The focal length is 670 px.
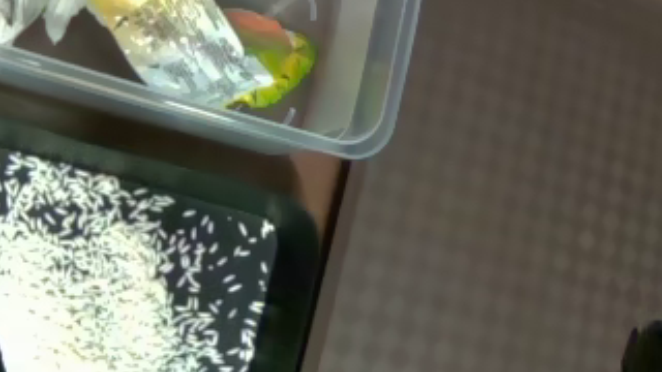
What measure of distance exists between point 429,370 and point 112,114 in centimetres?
22.9

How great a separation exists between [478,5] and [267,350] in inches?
9.94

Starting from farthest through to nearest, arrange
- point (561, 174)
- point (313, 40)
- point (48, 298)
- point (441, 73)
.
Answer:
point (561, 174) → point (441, 73) → point (313, 40) → point (48, 298)

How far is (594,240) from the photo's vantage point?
0.453 metres

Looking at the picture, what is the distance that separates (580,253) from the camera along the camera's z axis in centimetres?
44.8

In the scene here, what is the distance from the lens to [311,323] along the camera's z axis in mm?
377

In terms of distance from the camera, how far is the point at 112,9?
30.9 cm

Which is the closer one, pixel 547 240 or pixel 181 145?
pixel 181 145

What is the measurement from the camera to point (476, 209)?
0.422m

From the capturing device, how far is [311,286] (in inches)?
14.77

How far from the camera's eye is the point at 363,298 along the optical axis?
0.389 m

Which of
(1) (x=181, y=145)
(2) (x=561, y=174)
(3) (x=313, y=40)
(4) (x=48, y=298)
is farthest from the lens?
(2) (x=561, y=174)

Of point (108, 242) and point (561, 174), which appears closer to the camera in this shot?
point (108, 242)

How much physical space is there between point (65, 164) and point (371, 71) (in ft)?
0.523

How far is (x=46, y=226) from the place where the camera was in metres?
0.329

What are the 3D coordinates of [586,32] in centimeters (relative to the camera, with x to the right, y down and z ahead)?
(17.8, -10.8, 46.5)

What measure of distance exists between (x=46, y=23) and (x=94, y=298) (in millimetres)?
137

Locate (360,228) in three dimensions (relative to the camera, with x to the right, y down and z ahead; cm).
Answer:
(1.7, 2.4, 39.2)

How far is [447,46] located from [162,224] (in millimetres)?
208

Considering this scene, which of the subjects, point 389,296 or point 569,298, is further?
point 569,298

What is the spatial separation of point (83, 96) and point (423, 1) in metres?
0.216

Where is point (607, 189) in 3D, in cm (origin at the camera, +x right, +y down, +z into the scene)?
(18.6, 0.1, 46.1)

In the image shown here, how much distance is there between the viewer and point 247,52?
33.0cm
